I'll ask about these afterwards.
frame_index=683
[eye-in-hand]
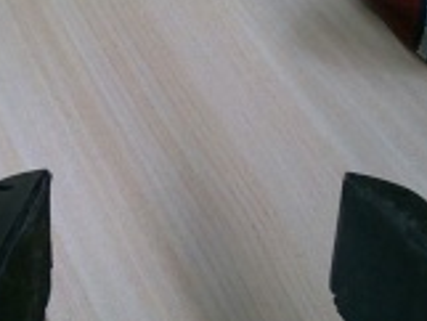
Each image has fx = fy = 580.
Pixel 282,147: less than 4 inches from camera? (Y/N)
N.
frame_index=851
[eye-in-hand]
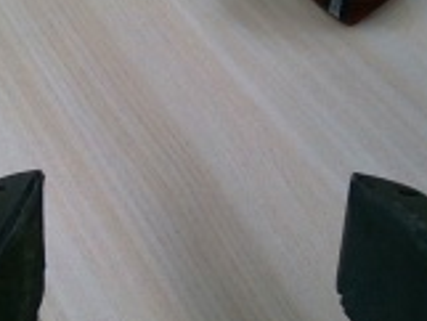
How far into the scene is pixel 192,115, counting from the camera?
About 7.0 inches.
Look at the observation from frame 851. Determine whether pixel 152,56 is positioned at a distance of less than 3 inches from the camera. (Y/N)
N.
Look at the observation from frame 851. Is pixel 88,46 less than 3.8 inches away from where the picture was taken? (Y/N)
N.
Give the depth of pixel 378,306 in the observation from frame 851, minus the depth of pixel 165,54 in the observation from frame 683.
-3.5 inches.
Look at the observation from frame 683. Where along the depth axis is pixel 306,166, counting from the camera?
About 6.6 inches.
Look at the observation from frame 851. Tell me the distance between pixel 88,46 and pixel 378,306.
About 5.1 inches.
